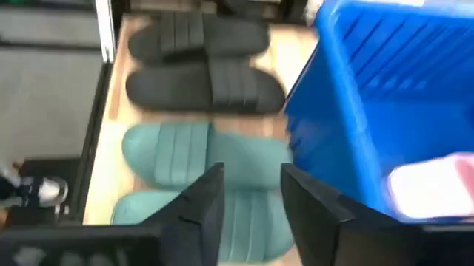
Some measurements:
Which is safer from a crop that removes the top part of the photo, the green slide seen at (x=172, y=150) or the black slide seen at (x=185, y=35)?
the green slide
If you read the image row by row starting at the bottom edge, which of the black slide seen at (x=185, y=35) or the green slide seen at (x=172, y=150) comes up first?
the green slide
